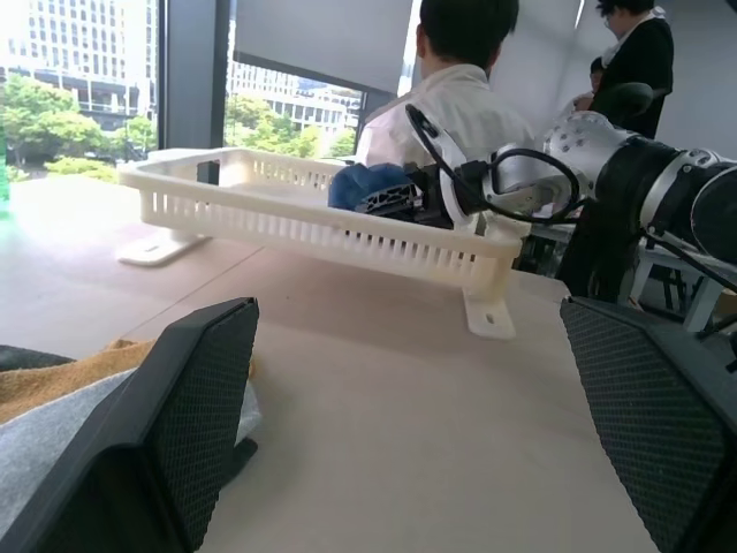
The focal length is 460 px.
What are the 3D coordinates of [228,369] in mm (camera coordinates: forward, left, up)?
(83, 26, -16)

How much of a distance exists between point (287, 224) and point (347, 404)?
0.508ft

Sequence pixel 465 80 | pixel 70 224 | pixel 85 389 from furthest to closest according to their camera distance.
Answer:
1. pixel 465 80
2. pixel 70 224
3. pixel 85 389

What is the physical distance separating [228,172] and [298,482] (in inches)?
15.47

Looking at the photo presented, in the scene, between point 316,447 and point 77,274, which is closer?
point 316,447

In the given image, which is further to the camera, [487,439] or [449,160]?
[449,160]

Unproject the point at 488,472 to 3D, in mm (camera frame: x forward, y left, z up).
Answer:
(253, -68, -108)

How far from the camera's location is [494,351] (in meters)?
0.385

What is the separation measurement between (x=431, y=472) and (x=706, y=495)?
7.95 inches

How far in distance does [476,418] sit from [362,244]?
15.6 centimetres

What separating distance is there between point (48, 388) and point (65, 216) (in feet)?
1.233

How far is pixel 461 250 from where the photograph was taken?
0.355 metres

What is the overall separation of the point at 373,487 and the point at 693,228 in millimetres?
272

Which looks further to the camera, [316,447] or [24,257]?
[24,257]

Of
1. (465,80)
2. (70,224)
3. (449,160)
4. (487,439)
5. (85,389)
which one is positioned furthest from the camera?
(465,80)

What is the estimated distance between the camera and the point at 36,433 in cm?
20.1

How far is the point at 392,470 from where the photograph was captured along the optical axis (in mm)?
244

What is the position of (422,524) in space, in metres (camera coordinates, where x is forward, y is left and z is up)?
(0.215, -0.026, -0.117)

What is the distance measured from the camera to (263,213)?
1.164 feet

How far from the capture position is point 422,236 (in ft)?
1.150

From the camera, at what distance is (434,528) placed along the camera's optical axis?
0.705 ft

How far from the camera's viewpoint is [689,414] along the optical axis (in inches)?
2.50

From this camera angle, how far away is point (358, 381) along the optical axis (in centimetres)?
31.7
